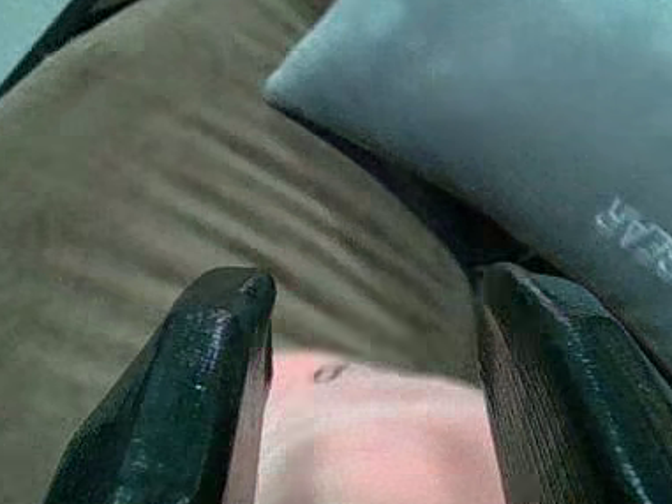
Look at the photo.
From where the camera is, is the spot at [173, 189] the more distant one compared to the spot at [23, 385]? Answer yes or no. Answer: yes
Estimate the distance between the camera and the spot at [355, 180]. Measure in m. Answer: 0.459 m
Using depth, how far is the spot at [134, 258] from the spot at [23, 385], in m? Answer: 0.087 m
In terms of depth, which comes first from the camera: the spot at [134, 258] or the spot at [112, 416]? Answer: the spot at [112, 416]
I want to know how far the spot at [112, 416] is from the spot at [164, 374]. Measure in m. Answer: 0.006 m
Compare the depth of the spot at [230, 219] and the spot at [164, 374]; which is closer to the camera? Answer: the spot at [164, 374]
